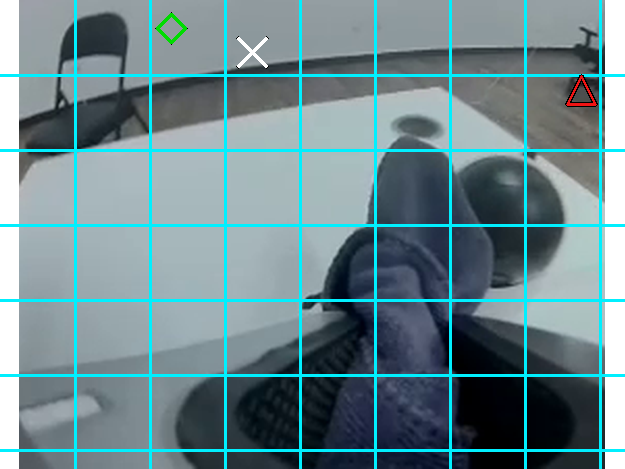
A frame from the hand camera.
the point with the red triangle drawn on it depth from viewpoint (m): 1.98
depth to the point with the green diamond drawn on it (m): 2.09
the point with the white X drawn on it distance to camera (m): 2.35
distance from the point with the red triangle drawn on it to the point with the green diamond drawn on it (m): 3.62
